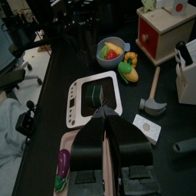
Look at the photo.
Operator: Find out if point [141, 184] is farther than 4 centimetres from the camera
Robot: yes
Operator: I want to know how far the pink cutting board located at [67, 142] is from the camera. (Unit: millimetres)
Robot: Approximately 384 millimetres.
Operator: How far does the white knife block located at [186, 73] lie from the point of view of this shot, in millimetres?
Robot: It's roughly 318 millimetres from the lens.
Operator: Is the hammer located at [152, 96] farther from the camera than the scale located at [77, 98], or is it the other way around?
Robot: That would be the scale.
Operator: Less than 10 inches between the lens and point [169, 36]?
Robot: no
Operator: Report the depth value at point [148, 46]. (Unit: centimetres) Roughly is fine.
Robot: Somewhere near 51 centimetres.
